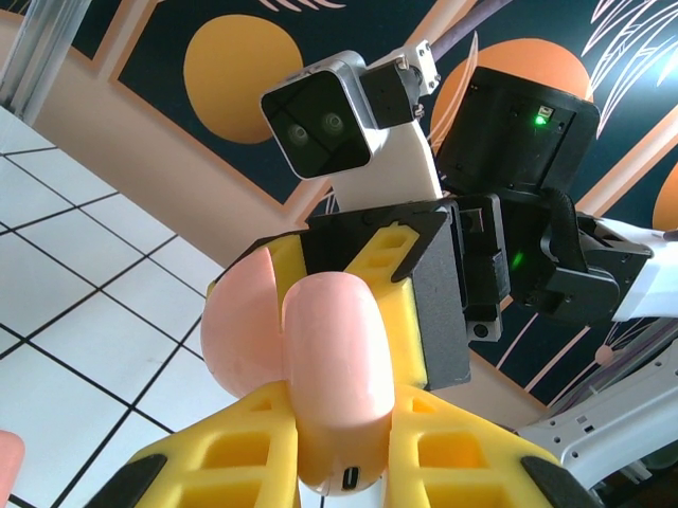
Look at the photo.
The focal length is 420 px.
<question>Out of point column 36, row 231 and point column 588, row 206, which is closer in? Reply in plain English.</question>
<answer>Point column 36, row 231 is the nearer one.</answer>
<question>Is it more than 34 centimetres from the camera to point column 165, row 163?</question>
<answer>Yes.</answer>
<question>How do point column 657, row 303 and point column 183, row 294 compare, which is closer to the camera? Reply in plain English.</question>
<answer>Point column 657, row 303 is nearer.</answer>
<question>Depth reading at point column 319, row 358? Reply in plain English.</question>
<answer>Looks like 7.5 centimetres.</answer>
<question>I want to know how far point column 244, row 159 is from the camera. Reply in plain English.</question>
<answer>About 64.6 centimetres from the camera.</answer>
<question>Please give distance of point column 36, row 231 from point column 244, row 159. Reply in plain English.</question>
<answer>Around 29.9 centimetres.</answer>
